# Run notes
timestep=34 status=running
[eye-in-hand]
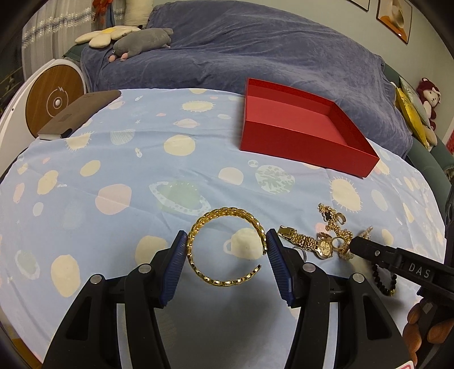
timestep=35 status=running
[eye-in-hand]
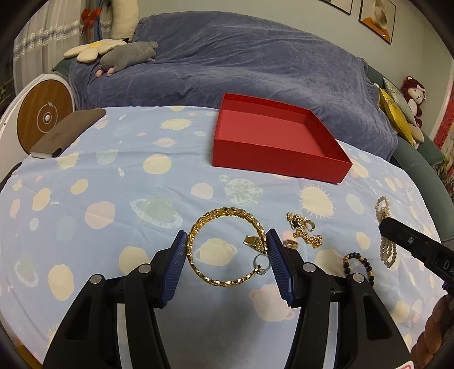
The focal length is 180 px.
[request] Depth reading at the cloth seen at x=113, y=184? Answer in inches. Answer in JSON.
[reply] {"answer_in": 8.4}
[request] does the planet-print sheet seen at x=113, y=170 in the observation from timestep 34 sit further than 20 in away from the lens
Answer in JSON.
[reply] {"answer": false}
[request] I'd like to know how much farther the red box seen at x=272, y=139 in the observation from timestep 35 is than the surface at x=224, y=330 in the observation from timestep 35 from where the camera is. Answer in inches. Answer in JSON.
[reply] {"answer_in": 9.2}
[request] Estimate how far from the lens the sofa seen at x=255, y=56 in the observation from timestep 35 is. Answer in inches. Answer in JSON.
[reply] {"answer_in": 35.6}
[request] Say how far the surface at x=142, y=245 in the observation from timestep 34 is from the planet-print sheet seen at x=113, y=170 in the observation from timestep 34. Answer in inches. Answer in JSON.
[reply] {"answer_in": 4.5}
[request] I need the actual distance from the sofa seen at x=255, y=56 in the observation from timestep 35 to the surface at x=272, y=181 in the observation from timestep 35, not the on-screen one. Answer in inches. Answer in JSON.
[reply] {"answer_in": 42.6}
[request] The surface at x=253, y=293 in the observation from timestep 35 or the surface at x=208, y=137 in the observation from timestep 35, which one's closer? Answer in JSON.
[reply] {"answer": "surface at x=253, y=293 in the observation from timestep 35"}
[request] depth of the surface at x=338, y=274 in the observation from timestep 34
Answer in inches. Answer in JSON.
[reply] {"answer_in": 5.7}
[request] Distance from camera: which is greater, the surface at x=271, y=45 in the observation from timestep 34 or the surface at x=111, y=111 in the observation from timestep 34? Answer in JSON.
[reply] {"answer": "surface at x=271, y=45 in the observation from timestep 34"}
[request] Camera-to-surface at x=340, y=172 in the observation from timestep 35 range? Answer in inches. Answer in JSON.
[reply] {"answer_in": 10.3}
